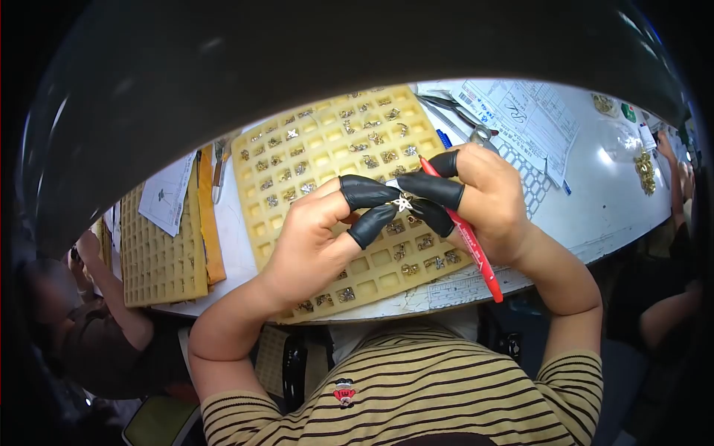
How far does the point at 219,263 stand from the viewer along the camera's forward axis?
0.255 meters

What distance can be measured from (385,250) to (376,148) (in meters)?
0.117

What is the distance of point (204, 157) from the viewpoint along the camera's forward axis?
0.267 metres

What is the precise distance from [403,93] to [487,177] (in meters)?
0.198

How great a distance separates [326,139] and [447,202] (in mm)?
186

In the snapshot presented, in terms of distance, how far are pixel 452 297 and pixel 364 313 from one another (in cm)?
10.4

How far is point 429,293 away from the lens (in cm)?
24.5

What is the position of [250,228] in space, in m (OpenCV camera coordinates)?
(-0.134, 0.005, 0.254)

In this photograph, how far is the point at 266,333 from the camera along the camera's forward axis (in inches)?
23.87

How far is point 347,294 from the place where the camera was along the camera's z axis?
244mm

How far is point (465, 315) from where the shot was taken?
47.4cm

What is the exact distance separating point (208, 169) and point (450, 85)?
14.22 inches

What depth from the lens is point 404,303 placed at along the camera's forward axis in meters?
0.246

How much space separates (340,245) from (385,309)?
129 mm

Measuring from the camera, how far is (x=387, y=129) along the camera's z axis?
0.256 metres

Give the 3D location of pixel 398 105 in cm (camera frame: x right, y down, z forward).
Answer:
(4.9, -15.3, 26.5)

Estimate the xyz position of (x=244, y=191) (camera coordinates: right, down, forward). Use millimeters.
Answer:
(-150, -41, 264)

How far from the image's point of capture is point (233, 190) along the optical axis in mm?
284
